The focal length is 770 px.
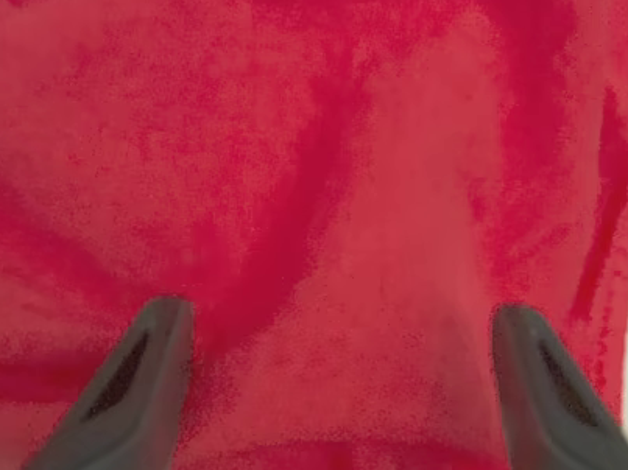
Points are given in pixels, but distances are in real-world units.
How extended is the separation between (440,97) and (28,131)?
67mm

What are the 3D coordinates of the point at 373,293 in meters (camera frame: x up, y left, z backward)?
(-0.009, -0.009, -0.114)

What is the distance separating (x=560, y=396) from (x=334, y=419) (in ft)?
0.112

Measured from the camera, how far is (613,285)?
0.146m

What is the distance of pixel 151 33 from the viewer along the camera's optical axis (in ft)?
0.403

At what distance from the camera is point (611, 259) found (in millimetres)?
147

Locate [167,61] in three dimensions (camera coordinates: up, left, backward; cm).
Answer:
(2.7, 2.3, -12.4)

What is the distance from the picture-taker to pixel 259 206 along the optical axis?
0.122m

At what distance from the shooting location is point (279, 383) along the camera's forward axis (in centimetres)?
10.9

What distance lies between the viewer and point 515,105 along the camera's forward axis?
0.139 metres

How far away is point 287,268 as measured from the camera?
11.6 centimetres

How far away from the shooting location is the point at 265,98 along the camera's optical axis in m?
0.128

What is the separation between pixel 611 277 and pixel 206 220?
8.0 cm

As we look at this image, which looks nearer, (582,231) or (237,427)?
(237,427)

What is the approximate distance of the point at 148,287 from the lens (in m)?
0.117

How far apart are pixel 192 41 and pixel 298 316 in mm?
49

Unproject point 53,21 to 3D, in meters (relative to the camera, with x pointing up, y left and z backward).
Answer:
(0.032, 0.039, -0.117)

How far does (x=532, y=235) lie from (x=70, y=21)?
0.280 feet

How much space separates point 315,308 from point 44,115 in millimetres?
49
